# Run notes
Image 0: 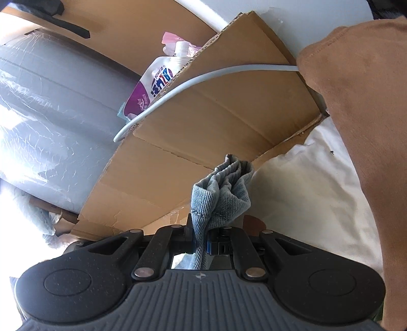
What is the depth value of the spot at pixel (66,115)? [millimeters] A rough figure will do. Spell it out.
Three hundred thirty-nine millimetres

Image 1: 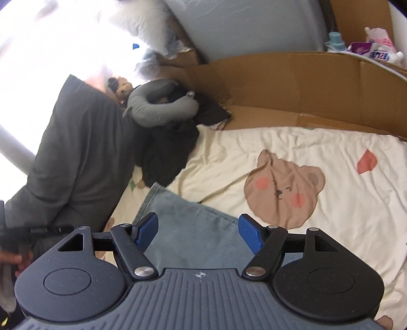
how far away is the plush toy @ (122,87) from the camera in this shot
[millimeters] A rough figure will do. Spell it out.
Six hundred ninety-eight millimetres

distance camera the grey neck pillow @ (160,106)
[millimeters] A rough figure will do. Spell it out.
Six hundred thirty-five millimetres

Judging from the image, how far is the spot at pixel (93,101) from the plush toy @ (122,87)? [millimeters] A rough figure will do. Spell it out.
One hundred forty-eight millimetres

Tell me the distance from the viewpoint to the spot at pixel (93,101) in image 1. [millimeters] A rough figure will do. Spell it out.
Six hundred eleven millimetres

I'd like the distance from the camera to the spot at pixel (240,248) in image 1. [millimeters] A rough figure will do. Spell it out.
Three hundred ninety-three millimetres

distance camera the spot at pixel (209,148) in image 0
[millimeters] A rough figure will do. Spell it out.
Three hundred twenty-four millimetres

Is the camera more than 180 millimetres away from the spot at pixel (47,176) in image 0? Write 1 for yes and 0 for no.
1

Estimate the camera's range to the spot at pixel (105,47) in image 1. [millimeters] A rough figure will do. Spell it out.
Six hundred fourteen millimetres

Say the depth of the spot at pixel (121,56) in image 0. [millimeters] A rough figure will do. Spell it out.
Four hundred forty-nine millimetres

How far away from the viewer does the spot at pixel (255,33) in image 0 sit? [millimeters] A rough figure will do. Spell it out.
One hundred sixty-two millimetres

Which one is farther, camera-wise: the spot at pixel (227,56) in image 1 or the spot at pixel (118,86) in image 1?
The spot at pixel (118,86) in image 1

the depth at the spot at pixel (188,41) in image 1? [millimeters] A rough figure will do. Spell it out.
Five hundred ninety millimetres

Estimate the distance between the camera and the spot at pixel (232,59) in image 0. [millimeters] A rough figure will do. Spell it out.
One hundred eighty-seven millimetres

